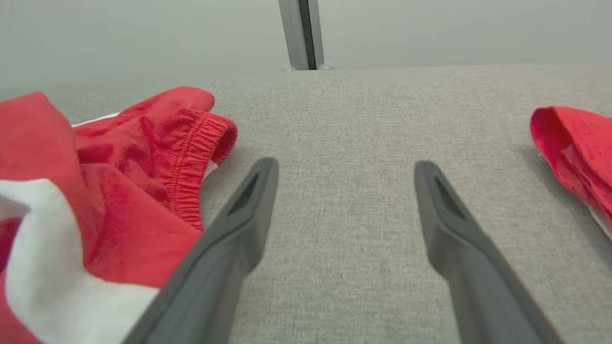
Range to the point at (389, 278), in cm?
16.7 centimeters
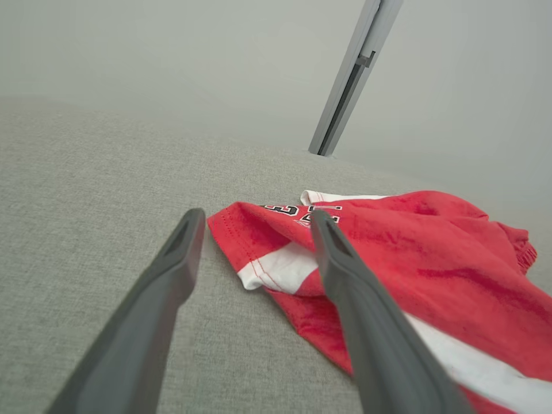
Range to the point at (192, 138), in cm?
35.6 centimeters
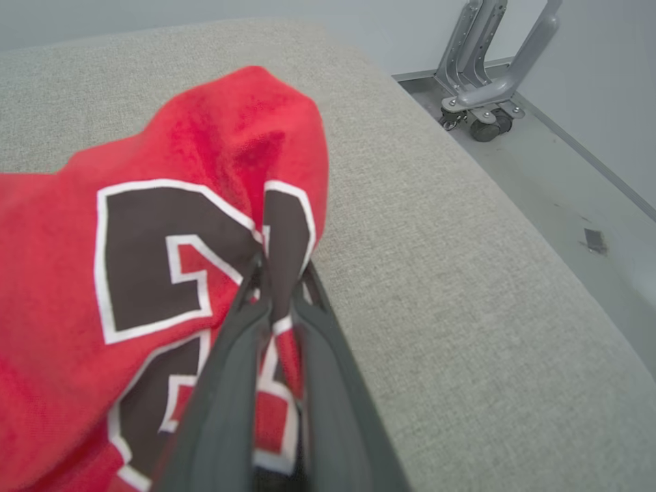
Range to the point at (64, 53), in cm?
21.3 centimeters
